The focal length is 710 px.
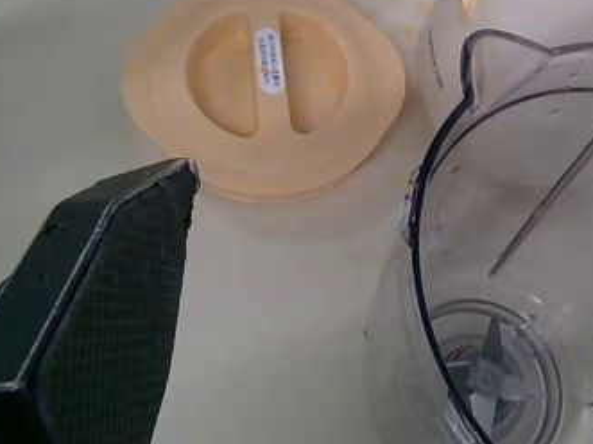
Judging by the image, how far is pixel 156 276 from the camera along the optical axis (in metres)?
0.09

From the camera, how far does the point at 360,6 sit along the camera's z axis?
386mm

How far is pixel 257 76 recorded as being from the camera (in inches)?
13.35

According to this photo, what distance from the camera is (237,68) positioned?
0.35 metres

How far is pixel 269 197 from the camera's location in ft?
1.06

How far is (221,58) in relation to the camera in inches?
13.94

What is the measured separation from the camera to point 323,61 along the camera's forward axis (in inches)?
13.98

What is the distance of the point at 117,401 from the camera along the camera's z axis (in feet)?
0.25

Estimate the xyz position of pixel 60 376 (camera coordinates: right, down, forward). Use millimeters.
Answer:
(-20, 13, 64)

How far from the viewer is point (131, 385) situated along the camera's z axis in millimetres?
79

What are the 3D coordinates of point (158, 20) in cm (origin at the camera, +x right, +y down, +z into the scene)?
(-7.2, -10.6, 36.8)
